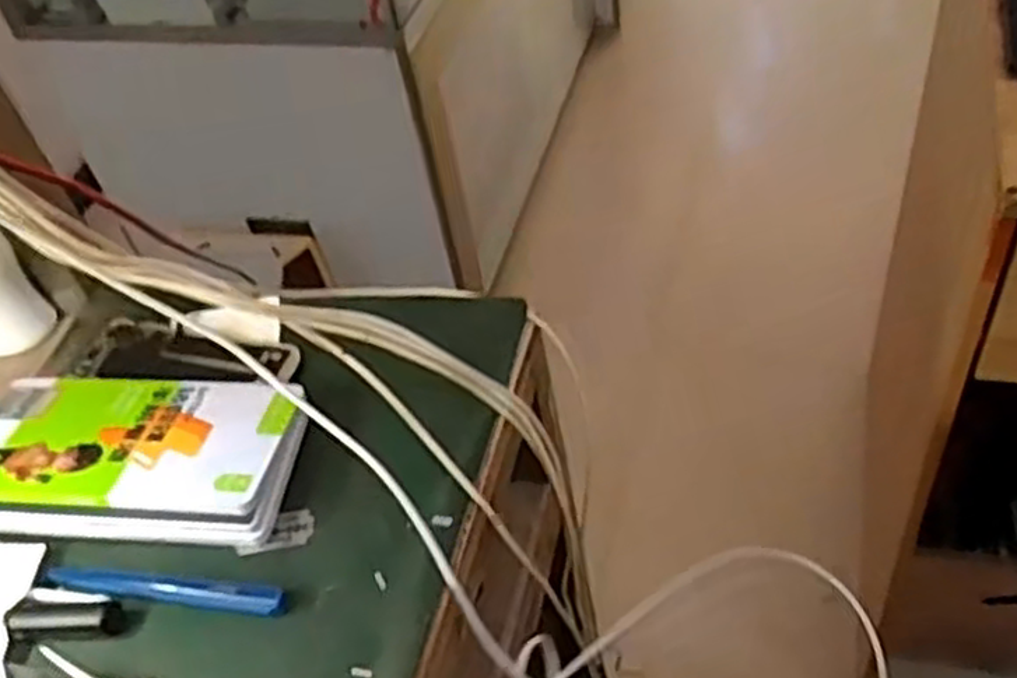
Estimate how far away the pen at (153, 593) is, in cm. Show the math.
Edge pixels: (45, 578), (290, 602)
Real size parallel to the image plane ≈ 12.4 cm
Size in pixels = √((290 − 45)² + (602 − 578)²) = 246 px
Focal length ≈ 940 px
Depth = focal length × real size / size in pixels = 940 × 12.4 / 246 = 47.4 cm
